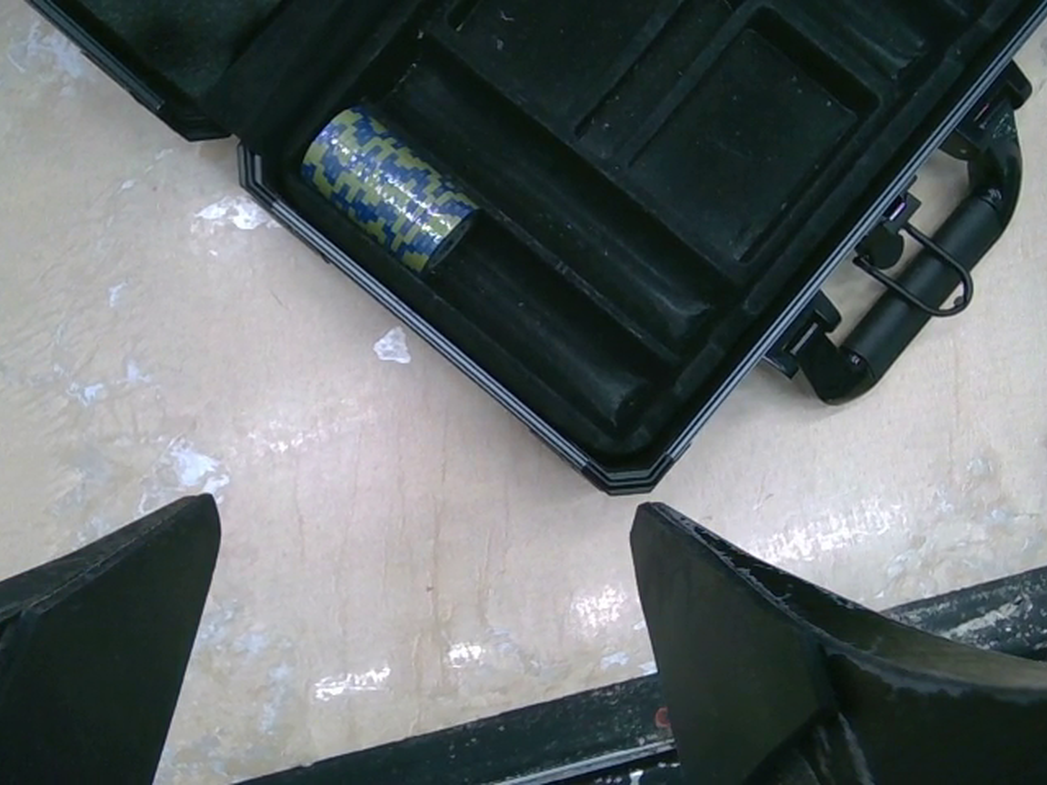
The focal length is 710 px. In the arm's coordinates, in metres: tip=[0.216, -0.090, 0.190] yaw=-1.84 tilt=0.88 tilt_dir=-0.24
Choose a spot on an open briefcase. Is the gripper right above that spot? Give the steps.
Open briefcase: at (736, 148)
Where the gripper would land: (452, 463)
Gap right in the image: about 0.128 m
Gap up in the image: about 0.144 m
Image right, in the arm's axes = (cos(yaw), sin(yaw)) = (cos(-1.84), sin(-1.84)) = (-0.266, -0.964)
Image up, in the arm's axes = (-sin(yaw), cos(yaw)) = (0.964, -0.266)
Move = gap right * image right + gap up * image up = 0.128 * (-0.266, -0.964) + 0.144 * (0.964, -0.266) = (0.105, -0.162) m
Goal = tip + move = (0.216, -0.090) + (0.105, -0.162) = (0.321, -0.252) m
Length of the move = sqrt(0.105^2 + (-0.162)^2) = 0.193 m
Lined up (within 0.02 m)? 0.193 >= 0.02, so no
